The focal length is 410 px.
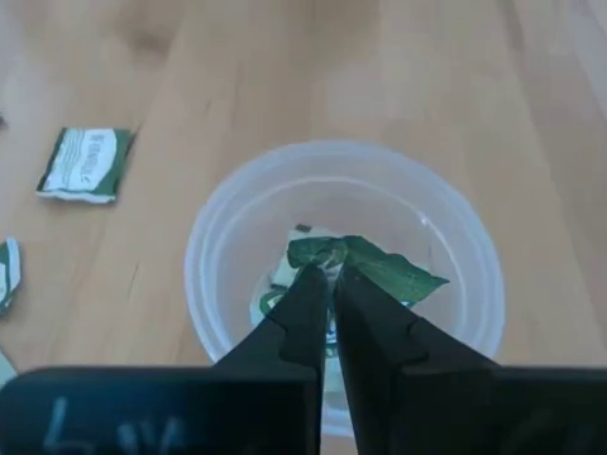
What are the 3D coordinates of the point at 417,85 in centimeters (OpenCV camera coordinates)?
(7.4, -9.3, 27.0)

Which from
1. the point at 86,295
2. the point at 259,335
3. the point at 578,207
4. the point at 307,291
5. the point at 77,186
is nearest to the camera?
the point at 259,335

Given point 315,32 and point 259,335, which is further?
point 315,32

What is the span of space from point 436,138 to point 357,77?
67 mm

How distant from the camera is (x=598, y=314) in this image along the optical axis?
0.635ft

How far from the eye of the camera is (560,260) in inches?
8.15

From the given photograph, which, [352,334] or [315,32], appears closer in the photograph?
[352,334]

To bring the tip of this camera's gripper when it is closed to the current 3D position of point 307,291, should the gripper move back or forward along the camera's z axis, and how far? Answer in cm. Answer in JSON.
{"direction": "back", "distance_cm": 2.1}

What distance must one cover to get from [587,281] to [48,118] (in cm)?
29.7

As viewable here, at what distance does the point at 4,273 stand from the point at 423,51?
284mm

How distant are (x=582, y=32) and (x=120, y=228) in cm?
35.9

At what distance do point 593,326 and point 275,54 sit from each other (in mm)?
236

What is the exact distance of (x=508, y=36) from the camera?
0.310 meters

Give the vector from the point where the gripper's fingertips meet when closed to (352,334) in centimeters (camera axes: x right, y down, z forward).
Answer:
(0.3, 0.3, -2.6)

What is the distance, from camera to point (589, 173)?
0.241 metres

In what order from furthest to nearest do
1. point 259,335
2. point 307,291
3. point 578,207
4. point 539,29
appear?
point 539,29 → point 578,207 → point 307,291 → point 259,335

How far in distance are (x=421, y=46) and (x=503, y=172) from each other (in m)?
0.117

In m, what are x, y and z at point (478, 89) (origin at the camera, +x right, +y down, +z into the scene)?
(0.115, -0.091, 0.273)

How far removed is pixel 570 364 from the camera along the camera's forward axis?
179mm

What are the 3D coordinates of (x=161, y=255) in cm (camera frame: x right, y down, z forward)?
(-6.6, 1.3, 18.9)

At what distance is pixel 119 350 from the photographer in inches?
6.48

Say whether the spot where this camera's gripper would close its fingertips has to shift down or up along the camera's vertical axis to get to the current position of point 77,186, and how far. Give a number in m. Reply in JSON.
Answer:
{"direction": "up", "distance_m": 0.039}

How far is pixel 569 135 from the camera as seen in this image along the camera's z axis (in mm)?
257

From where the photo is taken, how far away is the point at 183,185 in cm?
21.1

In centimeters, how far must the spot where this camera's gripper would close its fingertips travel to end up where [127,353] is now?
10.1

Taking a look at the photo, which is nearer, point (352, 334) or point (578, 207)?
point (352, 334)

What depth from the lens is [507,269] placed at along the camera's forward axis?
201 mm
